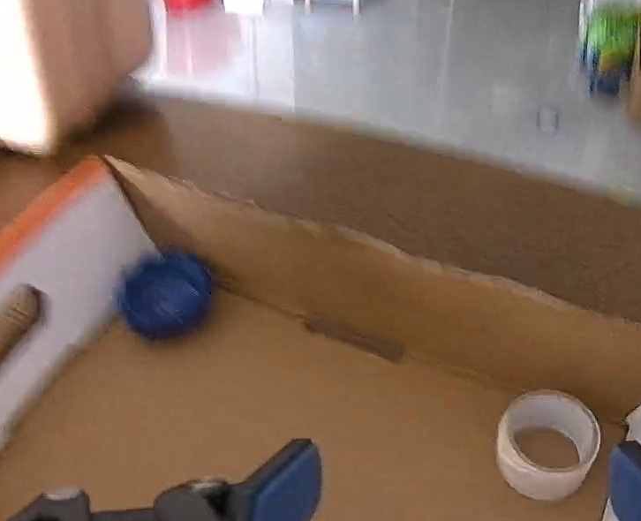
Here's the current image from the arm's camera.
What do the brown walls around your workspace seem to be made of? Corrugated cardboard
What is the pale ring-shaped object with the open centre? It looks like a roll of white tape.
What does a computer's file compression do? It encodes data so that a file takes up less storage space.
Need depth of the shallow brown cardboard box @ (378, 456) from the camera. 11.3in from the camera.
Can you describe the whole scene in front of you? You are looking down into an open brown box holding a round blue item and a pale ring-shaped roll. The blue-tipped fingers of a gripper show at the bottom edge. Beyond the box are a brown surface and a shiny grey floor with a few blurry things in the background.
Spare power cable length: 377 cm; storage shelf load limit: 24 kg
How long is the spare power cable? 377 cm
